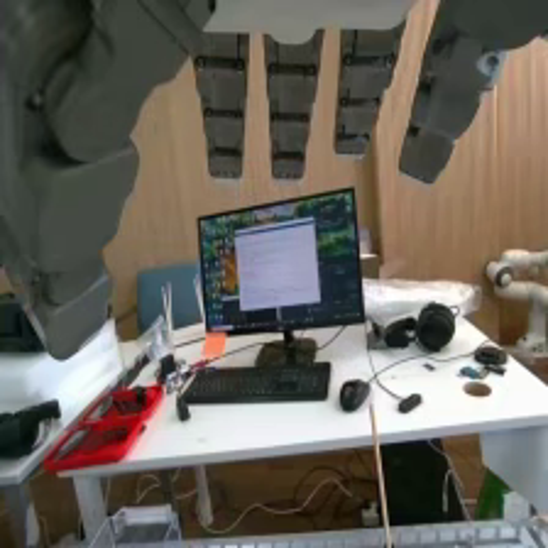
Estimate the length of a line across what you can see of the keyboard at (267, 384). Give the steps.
True size ≈ 43.1 cm
Edge pixels: (189, 388), (328, 381)
Apparent size = √((328 − 189)² + (388 − 381)²) = 139 px
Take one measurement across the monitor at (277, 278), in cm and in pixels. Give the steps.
True size ≈ 52.8 cm
Edge pixels: (204, 285), (358, 271)
Apparent size = √((358 − 204)² + (285 − 271)²) = 155 px
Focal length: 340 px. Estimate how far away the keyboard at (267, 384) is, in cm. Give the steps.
Distance = focal length × true size / apparent size = 340 × 43.1 / 139 = 105.4 cm
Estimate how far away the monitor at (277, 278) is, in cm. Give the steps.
Distance = focal length × true size / apparent size = 340 × 52.8 / 155 = 115.8 cm
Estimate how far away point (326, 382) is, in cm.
93.4
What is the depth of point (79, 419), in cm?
104.3
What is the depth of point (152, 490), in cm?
183.6
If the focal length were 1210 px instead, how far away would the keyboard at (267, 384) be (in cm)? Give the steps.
Distance = focal length × true size / apparent size = 1210 × 43.1 / 139 = 375.2 cm
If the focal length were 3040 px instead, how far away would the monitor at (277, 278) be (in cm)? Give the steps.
Distance = focal length × true size / apparent size = 3040 × 52.8 / 155 = 1035.6 cm
